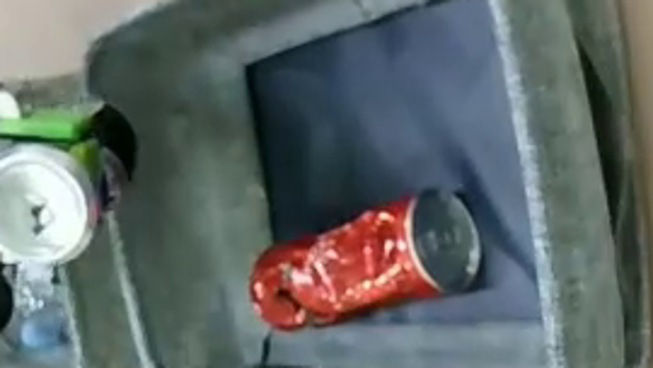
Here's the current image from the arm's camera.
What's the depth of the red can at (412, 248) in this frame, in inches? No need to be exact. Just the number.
16
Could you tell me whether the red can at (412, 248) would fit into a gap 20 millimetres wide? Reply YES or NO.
NO.
